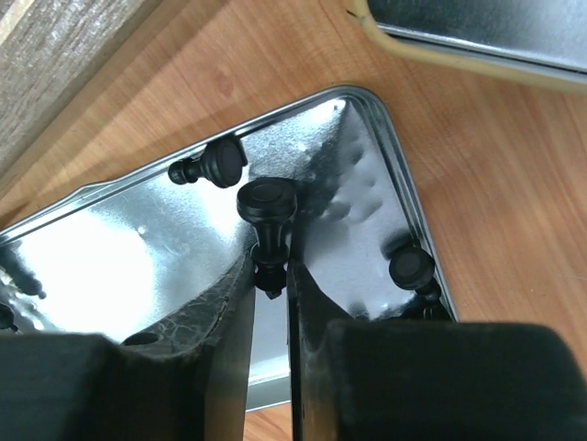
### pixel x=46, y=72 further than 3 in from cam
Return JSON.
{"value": true}

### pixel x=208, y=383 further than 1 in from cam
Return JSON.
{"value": true}

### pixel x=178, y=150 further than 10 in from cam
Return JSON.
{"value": false}

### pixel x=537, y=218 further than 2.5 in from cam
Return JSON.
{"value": true}

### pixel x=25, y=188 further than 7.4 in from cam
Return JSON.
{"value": false}

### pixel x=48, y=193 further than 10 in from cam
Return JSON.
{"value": false}

